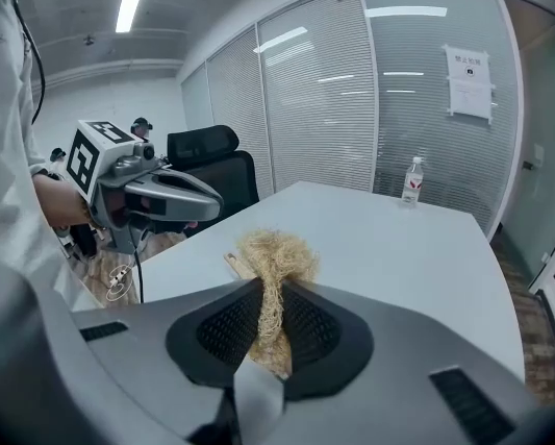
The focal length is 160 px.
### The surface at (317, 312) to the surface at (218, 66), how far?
245.3 centimeters

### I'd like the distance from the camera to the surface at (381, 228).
45.1 centimeters

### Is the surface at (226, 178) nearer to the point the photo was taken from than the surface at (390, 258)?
no

